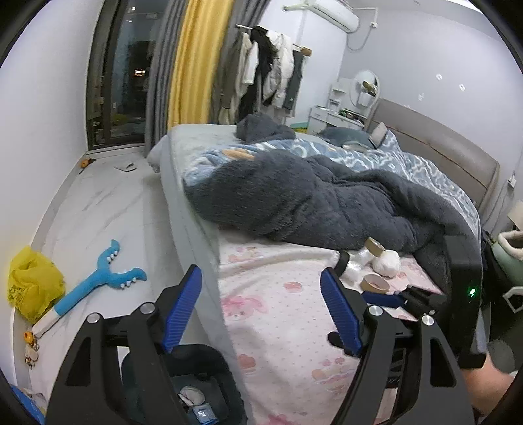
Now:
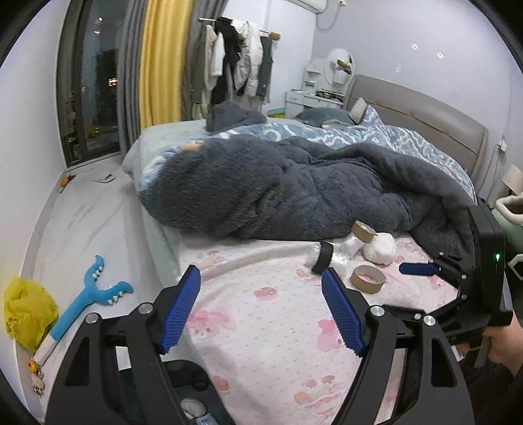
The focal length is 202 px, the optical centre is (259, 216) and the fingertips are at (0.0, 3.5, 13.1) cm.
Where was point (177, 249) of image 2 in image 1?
[216, 242]
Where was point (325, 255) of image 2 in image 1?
[343, 262]
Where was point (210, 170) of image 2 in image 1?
[262, 179]
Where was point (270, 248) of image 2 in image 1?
[298, 250]
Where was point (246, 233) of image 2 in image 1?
[280, 236]
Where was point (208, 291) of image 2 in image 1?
[244, 280]
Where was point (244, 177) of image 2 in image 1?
[287, 189]
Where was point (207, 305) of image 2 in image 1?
[242, 292]
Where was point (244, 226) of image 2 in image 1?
[280, 229]
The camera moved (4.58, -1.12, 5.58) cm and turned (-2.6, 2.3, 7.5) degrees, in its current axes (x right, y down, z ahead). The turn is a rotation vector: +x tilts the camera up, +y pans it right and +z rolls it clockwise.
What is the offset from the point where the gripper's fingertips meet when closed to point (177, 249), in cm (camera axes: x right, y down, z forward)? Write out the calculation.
Same point in image 1: (216, 242)
Lens distortion: too large to triangulate
Estimated depth ~ 31.1 cm
Right of the camera ~ -13.6 cm
Down from the camera ~ 5.4 cm
From the fingertips = (right, down, depth) - fingertips = (-13.6, 5.4, 31.1) - (0.0, 3.5, 13.1) = (-13.6, 1.9, 18.0) cm
Between the fingers? no
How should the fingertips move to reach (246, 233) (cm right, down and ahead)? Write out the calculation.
Same point in image 1: (280, 236)
Lens distortion: small
Corrected for the turn = (280, 236) rotated by (2.6, -2.3, -7.5) degrees = (274, 224)
Parallax in x = 274 - 246 = 28 px
Pixels from centre = 274 - 259 = 15 px
Depth = (focal length * move right - pixels from centre * move ahead) / parallax = (202 * 4.58 - 15 * 5.58) / 28 = (925.16 - 83.7) / 28 = 841.46 / 28 = 30.1 cm
Right of the camera = (x - centre x) * depth / focal length = (246 - 259) * 30.1 / 202 = -1.9 cm
Down from the camera = (y - centre y) * depth / focal length = (233 - 216) * 30.1 / 202 = 2.5 cm
From the fingertips = (right, down, depth) - fingertips = (-1.9, 2.5, 30.1) - (0.0, 3.5, 13.1) = (-1.9, -1.0, 17.0) cm
Between the fingers? no
